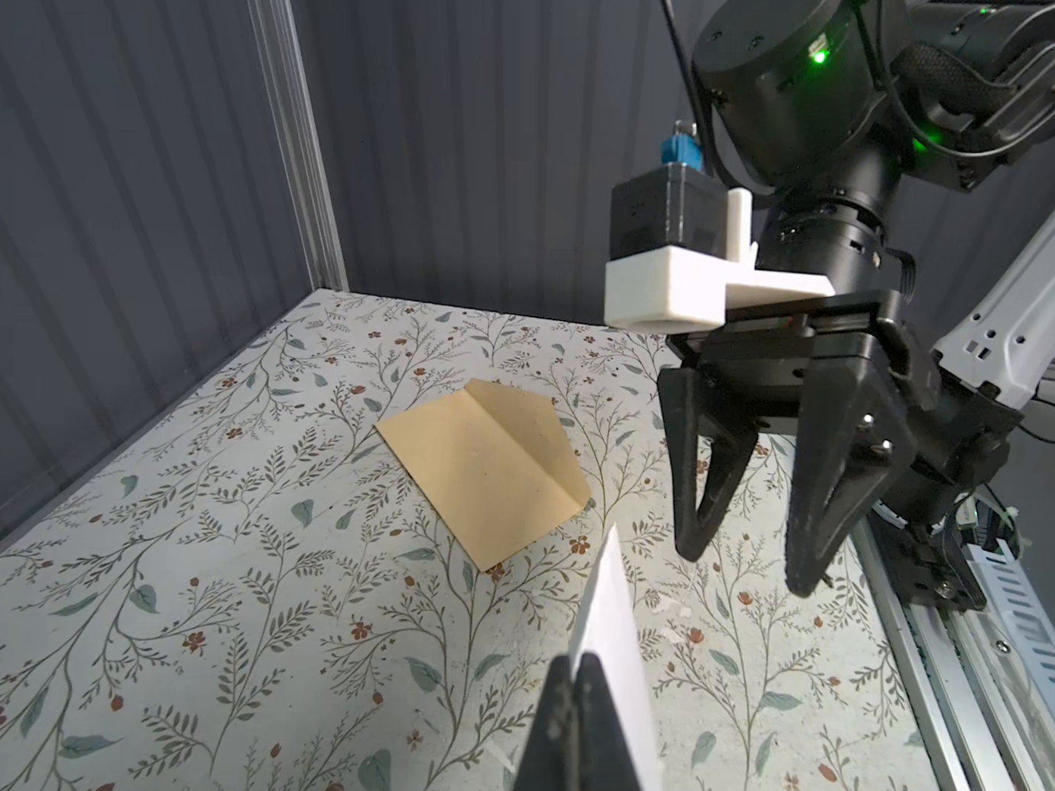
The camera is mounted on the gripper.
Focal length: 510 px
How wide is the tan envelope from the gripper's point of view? 16.5 centimeters.
